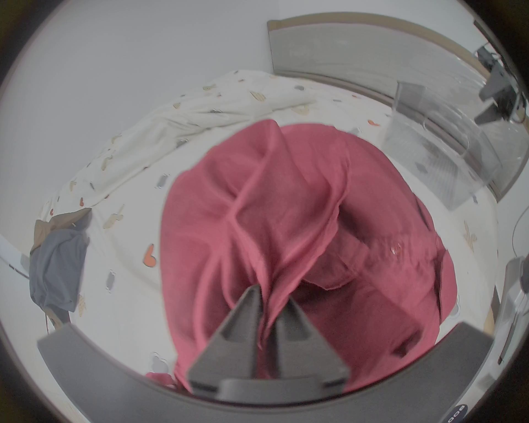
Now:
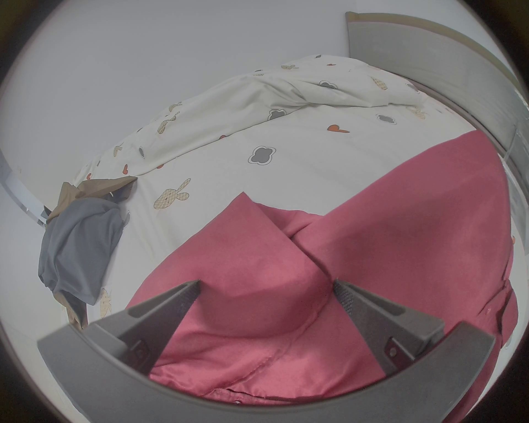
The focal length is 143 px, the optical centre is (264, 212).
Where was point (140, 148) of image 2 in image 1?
[90, 182]
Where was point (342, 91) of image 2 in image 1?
[226, 113]
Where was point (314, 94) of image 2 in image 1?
[204, 121]
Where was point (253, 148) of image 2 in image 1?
[159, 176]
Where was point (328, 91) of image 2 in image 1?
[215, 116]
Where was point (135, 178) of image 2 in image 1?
[90, 209]
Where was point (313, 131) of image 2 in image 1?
[197, 155]
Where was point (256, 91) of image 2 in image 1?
[163, 128]
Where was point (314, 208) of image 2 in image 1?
hidden
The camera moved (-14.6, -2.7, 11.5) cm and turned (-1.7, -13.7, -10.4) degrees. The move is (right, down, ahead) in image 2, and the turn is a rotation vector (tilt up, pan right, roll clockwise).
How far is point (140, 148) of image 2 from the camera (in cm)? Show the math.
In image 1: (90, 182)
Lens distortion: too large to triangulate
Depth by eye: about 37.4 cm
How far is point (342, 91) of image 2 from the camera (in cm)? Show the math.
In image 1: (226, 113)
Lens distortion: too large to triangulate
Depth by eye: about 23.8 cm
